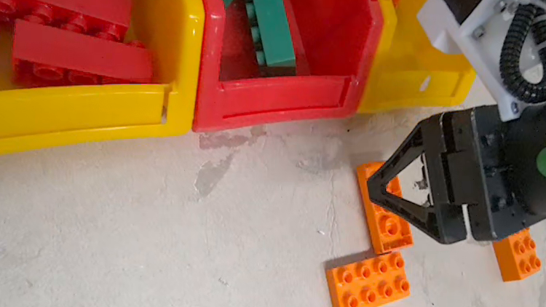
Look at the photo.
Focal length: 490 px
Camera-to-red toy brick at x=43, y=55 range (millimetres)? 237
